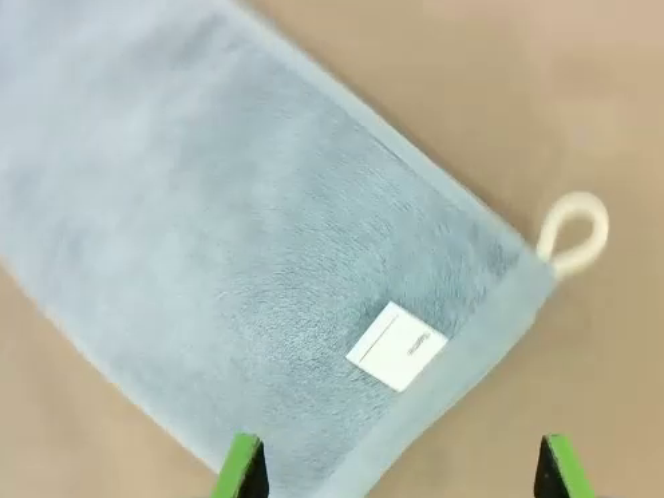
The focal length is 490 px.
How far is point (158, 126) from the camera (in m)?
0.182
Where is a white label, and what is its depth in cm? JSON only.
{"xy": [396, 346], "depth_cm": 21.1}
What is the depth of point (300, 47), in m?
0.178
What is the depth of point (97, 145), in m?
0.183
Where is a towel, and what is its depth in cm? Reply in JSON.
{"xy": [226, 230], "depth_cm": 19.6}
